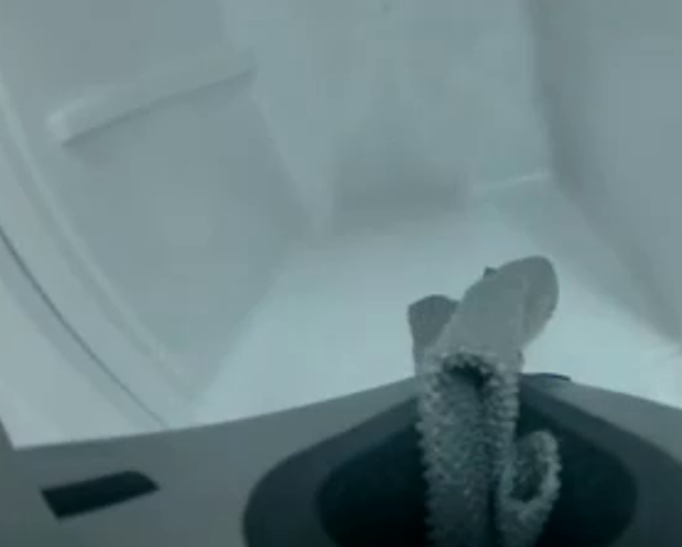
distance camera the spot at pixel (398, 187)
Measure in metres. Its depth is about 0.259m.
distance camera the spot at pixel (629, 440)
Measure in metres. Its depth is about 0.056m.
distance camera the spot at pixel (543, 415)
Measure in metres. Its depth is about 0.072m.
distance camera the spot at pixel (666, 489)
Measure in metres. Its depth is about 0.042m.
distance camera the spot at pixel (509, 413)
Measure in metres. Its depth is about 0.078m.
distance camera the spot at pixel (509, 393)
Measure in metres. Its depth is about 0.077m.
